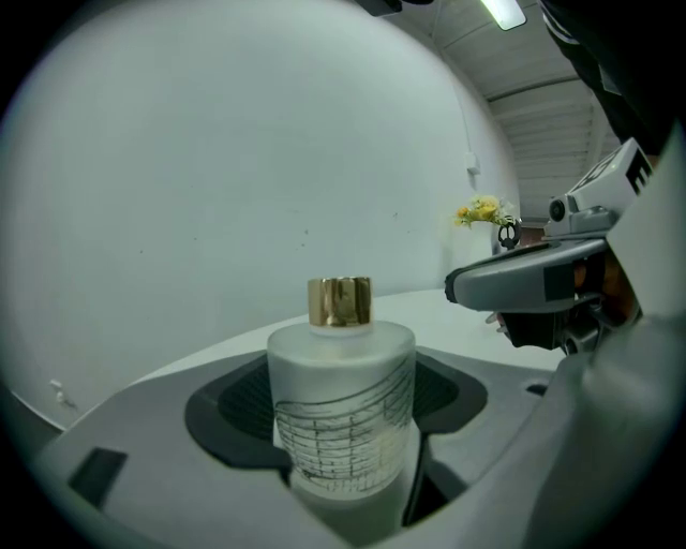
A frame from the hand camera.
From the lens, pixel (304, 283) is about 318 millimetres away.
From the lens, pixel (414, 189) is about 433 millimetres away.
From the lens, pixel (224, 300) is about 252 millimetres away.
